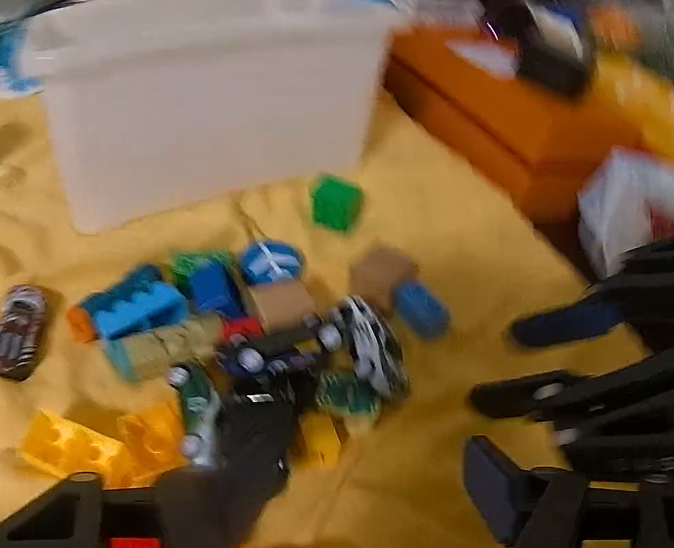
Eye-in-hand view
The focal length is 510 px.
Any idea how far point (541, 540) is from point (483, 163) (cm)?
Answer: 39.3 centimeters
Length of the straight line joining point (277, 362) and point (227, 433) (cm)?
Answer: 3.9 centimeters
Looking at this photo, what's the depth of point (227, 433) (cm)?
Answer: 18.8 centimeters
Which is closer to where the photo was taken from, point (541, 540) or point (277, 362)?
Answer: point (541, 540)
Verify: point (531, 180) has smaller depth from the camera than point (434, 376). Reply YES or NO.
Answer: NO
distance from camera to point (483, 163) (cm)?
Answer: 42.1 centimeters
